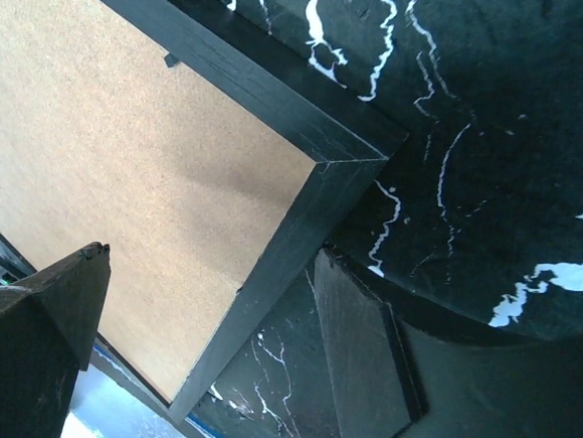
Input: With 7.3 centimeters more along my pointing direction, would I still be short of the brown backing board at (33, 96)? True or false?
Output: True.
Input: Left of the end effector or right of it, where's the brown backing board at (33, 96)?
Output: left
